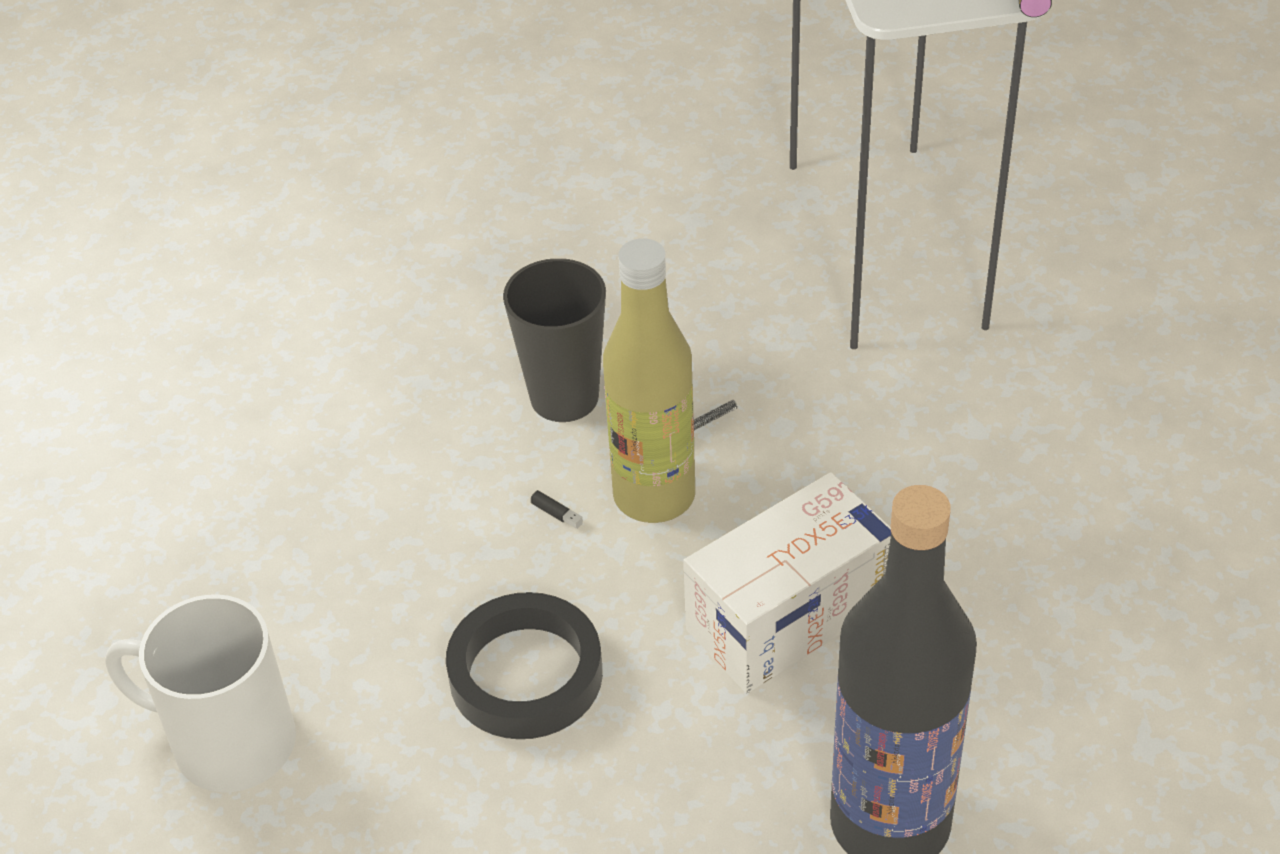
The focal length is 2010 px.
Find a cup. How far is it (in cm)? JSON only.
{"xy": [558, 351], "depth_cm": 143.1}
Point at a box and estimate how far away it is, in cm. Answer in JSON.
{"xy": [784, 580], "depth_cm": 129.1}
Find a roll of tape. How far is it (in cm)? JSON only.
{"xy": [534, 711], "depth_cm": 129.3}
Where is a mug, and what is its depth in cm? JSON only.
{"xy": [204, 660], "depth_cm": 130.7}
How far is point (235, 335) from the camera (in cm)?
157.5
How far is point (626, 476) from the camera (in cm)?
140.0
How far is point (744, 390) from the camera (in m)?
1.513
